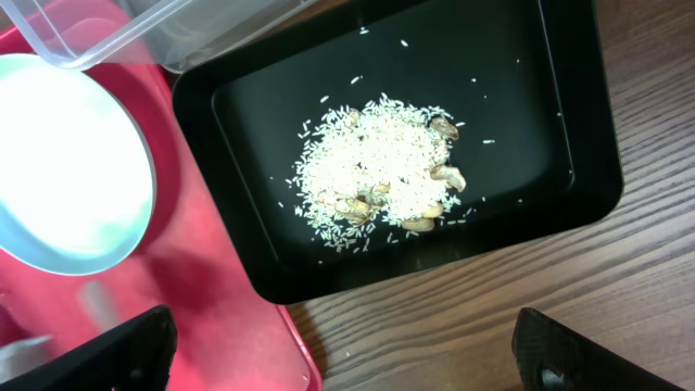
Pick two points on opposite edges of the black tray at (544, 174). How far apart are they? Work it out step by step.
Physical span: about 27.2 cm
Opposite edges: (208, 182), (604, 78)
Span in pixels = sqrt((604 - 208)^2 + (182 - 78)^2) = 409 px
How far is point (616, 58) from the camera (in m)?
0.241
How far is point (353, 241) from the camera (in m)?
0.296
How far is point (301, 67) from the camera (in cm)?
26.3
